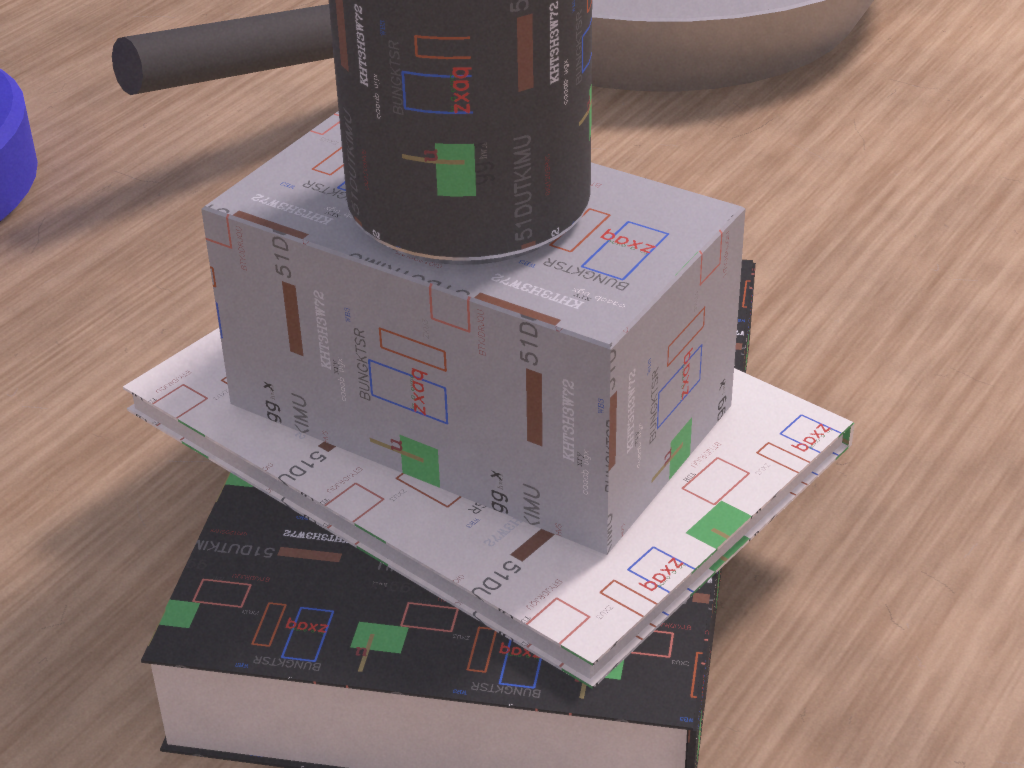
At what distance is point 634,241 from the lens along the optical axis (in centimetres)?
46.3

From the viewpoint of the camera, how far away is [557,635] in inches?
17.56

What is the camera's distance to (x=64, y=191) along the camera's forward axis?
0.711 metres

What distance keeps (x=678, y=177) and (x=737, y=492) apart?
0.249 m

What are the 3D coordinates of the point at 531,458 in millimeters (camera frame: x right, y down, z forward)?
(5, 20, 463)

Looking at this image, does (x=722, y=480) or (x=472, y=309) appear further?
(x=722, y=480)

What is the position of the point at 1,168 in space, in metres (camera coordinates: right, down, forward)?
(-0.198, -0.084, 0.680)

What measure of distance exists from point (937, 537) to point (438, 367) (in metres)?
0.175

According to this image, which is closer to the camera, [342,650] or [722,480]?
[342,650]

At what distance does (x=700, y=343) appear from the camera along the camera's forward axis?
0.479 metres

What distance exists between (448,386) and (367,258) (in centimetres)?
4.0

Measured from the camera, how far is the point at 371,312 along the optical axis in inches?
18.37

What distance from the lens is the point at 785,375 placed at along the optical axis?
604 millimetres

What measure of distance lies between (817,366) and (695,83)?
0.201 meters

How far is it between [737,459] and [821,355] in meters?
0.126

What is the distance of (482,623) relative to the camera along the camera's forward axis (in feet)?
1.519

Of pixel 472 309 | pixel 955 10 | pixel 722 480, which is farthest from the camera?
pixel 955 10

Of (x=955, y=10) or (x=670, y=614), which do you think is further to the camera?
(x=955, y=10)

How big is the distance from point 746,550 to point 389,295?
5.84 inches

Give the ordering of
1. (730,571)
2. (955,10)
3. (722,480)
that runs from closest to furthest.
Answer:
1. (722,480)
2. (730,571)
3. (955,10)

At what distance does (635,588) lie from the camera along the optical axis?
18.07 inches

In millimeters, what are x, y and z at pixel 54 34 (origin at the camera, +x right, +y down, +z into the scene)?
(-215, -164, 824)

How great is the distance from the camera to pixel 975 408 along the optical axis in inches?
23.14
